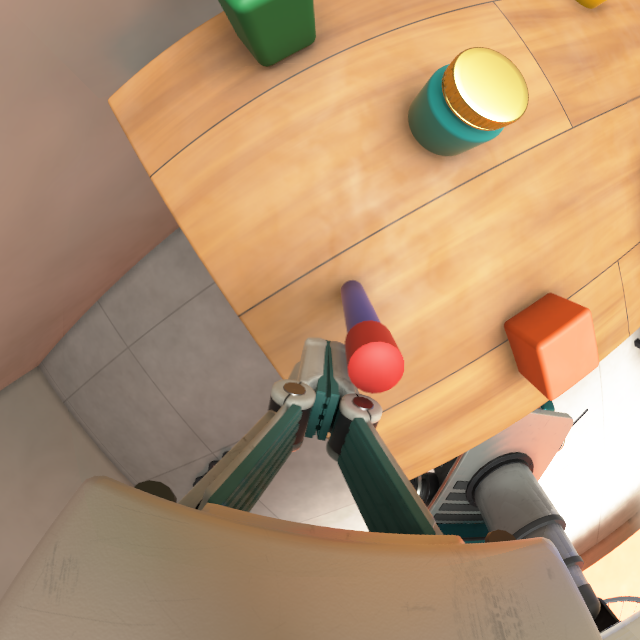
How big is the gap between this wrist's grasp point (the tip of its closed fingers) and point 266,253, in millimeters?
115

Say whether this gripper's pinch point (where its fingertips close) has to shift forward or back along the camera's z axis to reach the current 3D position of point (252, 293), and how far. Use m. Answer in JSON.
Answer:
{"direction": "forward", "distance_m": 0.084}

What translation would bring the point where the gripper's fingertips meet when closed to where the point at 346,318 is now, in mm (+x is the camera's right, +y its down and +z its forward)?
(13, -28, 6)

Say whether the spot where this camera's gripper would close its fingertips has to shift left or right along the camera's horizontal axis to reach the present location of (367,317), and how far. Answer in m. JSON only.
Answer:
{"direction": "right", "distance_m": 0.021}

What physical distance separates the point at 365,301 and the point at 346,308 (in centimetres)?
1.2

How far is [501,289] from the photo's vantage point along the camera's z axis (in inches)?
9.75

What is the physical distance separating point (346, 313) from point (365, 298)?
2.1 cm

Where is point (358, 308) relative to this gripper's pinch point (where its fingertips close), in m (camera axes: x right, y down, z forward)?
(0.019, -0.033, 0.002)

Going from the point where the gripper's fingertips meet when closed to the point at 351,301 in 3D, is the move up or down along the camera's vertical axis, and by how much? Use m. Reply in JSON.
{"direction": "up", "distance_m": 0.038}

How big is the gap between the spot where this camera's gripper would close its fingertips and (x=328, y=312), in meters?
0.093

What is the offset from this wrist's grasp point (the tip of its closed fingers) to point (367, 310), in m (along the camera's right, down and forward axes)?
(0.023, -0.032, -0.003)

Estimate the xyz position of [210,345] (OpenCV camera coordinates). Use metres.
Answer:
(-0.414, 0.096, 1.191)

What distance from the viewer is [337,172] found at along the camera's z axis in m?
0.225

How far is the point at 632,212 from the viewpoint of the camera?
217mm

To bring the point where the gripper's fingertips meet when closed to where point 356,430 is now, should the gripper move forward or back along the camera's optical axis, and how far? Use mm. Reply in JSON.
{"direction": "back", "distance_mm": 60}

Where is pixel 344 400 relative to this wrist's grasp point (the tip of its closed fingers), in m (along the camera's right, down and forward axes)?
(0.008, 0.004, -0.048)

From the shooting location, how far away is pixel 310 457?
1338 millimetres

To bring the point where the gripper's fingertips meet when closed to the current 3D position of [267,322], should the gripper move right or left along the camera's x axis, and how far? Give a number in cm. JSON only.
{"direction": "left", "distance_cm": 4.4}

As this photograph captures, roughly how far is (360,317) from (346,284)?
0.087 meters

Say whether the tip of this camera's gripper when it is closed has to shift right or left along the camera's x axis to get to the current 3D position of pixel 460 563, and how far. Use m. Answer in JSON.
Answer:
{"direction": "right", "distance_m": 0.023}
